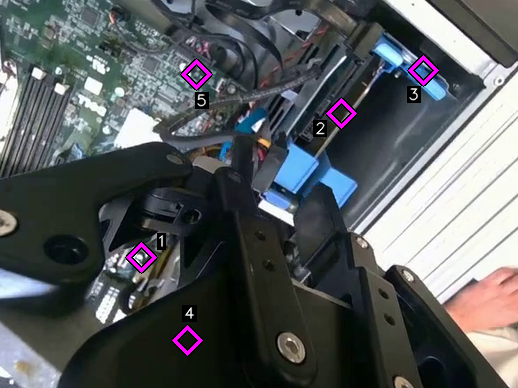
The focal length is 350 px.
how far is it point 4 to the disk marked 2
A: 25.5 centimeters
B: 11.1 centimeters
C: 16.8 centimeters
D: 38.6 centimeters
C: 16.8 centimeters

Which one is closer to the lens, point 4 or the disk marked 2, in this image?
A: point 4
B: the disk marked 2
A: point 4

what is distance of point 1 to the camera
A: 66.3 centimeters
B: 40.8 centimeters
B: 40.8 centimeters

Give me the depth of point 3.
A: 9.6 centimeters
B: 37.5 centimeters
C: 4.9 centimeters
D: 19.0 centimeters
D: 19.0 centimeters

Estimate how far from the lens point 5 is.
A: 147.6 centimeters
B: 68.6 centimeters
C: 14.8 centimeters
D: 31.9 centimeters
D: 31.9 centimeters

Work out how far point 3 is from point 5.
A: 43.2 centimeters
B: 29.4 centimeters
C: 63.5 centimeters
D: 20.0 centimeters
D: 20.0 centimeters

